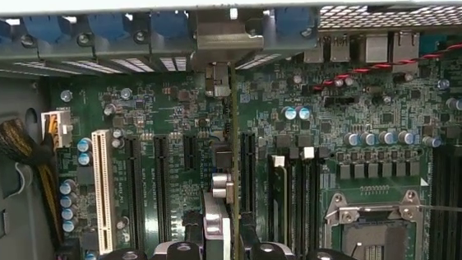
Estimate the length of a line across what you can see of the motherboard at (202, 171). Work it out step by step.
True span ~ 27.6 cm
Edges: (58, 173), (434, 169)
Apparent span = sqrt((434 - 58)**2 + (173 - 169)**2) = 376 px
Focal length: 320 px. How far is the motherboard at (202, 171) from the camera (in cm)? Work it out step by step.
Depth = focal length * true span / apparent span = 320 * 27.6 / 376 = 23.5 cm
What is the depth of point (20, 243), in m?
0.190
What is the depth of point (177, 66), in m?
0.179
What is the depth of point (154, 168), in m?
0.230
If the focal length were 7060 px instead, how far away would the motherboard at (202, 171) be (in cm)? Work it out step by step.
Depth = focal length * true span / apparent span = 7060 * 27.6 / 376 = 518.2 cm
